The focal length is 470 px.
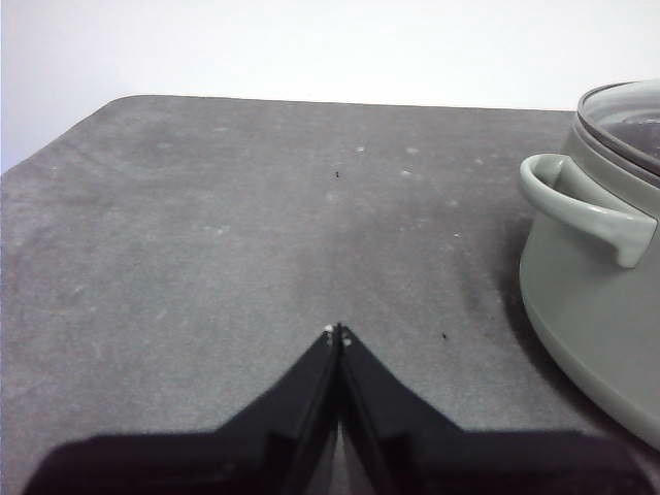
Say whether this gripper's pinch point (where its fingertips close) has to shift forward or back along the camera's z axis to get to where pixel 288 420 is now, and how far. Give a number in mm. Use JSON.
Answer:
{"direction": "back", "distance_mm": 51}

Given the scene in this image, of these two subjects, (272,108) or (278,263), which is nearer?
(278,263)

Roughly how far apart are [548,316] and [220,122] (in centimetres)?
51.2

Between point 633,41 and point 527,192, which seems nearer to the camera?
point 527,192

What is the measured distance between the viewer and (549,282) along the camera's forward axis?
10.27 inches

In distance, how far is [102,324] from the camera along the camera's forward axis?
0.996 ft

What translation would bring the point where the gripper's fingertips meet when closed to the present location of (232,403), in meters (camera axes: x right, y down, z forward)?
(-0.057, 0.058, 0.124)

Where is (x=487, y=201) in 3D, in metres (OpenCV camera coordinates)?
(0.150, -0.047, 0.470)

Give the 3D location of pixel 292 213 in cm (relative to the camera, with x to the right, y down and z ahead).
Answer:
(-4.2, -3.2, 43.5)

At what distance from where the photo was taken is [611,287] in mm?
218

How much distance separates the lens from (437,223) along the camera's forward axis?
0.43 metres

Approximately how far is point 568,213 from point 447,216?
239 millimetres

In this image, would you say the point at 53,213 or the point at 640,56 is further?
the point at 640,56

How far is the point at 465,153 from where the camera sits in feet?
1.89

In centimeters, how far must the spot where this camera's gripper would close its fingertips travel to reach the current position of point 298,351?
16.3

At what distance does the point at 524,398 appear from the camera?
26.5 cm

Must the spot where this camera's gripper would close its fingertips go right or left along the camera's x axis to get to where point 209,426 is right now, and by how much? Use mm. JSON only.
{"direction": "left", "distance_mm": 66}

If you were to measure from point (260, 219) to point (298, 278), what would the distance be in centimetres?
9.7

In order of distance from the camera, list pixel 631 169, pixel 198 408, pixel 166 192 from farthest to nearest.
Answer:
pixel 166 192 > pixel 198 408 > pixel 631 169

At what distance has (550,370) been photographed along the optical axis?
284 mm

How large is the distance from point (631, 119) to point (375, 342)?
0.710 feet

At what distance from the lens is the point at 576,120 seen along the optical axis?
25.6 cm

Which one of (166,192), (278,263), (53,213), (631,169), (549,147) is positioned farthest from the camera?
(549,147)

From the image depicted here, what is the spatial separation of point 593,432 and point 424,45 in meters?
0.59

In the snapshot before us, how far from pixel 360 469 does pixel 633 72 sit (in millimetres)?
814

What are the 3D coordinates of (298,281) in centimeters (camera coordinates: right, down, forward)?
(-2.9, 2.5, 35.0)

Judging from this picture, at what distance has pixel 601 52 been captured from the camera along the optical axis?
0.69 metres
